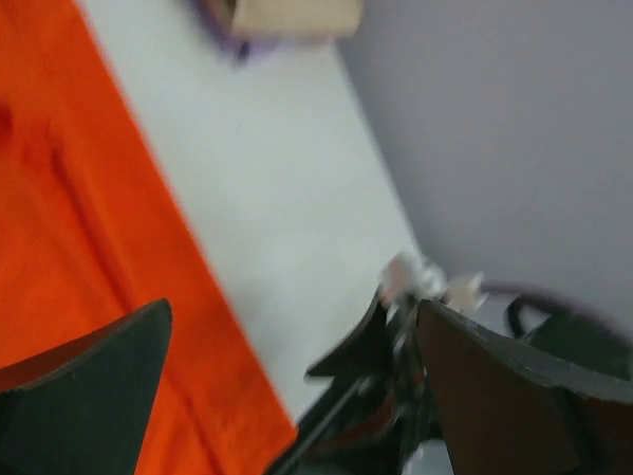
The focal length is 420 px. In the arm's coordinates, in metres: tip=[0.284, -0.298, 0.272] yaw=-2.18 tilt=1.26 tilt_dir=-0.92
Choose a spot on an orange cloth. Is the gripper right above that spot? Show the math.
Orange cloth: at (52, 212)
Going straight down, the gripper lands at: (72, 340)
Error right in the picture ≈ -0.029 m
Error up in the picture ≈ 0.102 m
Picture right, in the arm's axes = (cos(yaw), sin(yaw)) = (cos(-2.18), sin(-2.18)) = (-0.572, -0.820)
Picture up, in the arm's axes = (-sin(yaw), cos(yaw)) = (0.820, -0.572)
Move = error right × picture right + error up × picture up = -0.029 × (-0.572, -0.820) + 0.102 × (0.820, -0.572) = (0.100, -0.035) m
Target = tip + move = (0.284, -0.298) + (0.100, -0.035) = (0.384, -0.333) m
Distance to move = √(0.100² + (-0.035)²) = 0.106 m
Lined up (within 0.02 m)? 0.106 ≥ 0.02, so no
